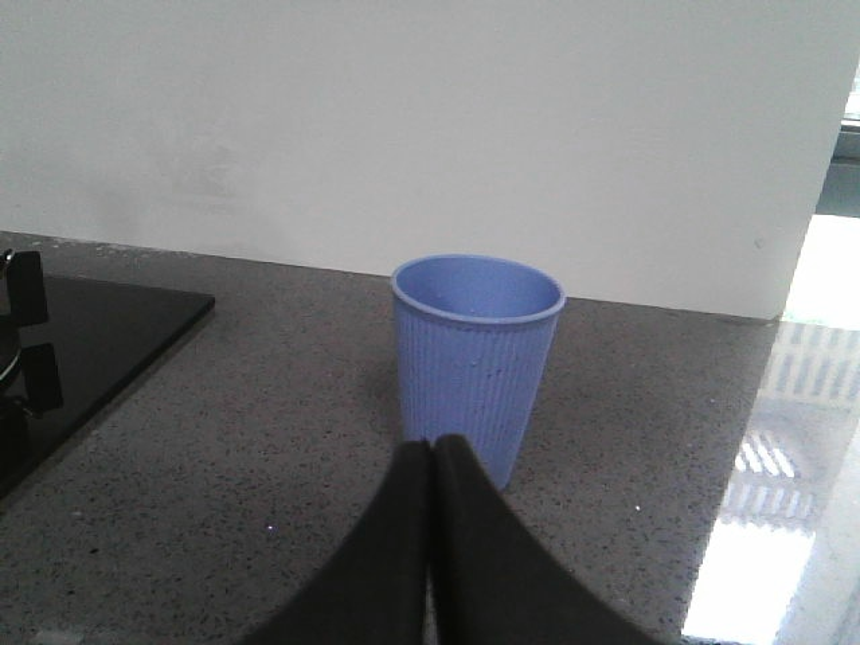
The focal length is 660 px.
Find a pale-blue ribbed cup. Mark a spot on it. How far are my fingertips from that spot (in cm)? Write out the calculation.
Where the fingertips would meet: pixel (439, 487), depth ≈ 11.7 cm
Pale-blue ribbed cup: pixel (477, 355), depth ≈ 27.2 cm
Ahead = object depth − fingertip depth = 27.2 − 11.7 = 15.5 cm
Right of the fingertips ≈ 1.7 cm
Down from the fingertips ≈ -1.2 cm
Total distance = √(ahead² + right² + down²) = √(15.5² + 1.7² + (-1.2)²) = 15.6 cm
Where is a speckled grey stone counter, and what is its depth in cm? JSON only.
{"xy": [243, 470], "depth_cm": 33.5}
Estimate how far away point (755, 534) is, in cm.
32.2
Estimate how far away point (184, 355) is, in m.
0.438
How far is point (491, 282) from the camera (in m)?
0.335
